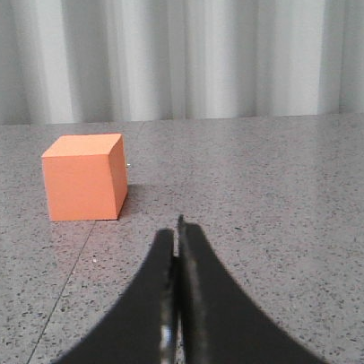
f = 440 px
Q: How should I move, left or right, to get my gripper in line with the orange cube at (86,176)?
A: left
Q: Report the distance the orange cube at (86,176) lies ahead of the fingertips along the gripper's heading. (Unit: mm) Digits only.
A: 247
